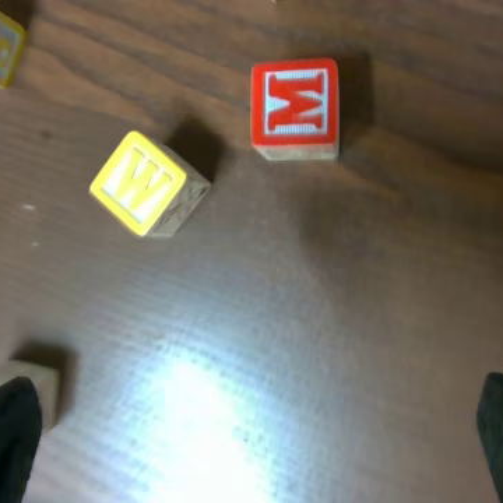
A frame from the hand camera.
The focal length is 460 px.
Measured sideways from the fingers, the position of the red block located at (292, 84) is 14 mm right.
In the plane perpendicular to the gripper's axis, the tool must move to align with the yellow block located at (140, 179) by 42 mm left and 24 mm up.
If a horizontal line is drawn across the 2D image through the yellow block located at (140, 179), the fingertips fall below it.
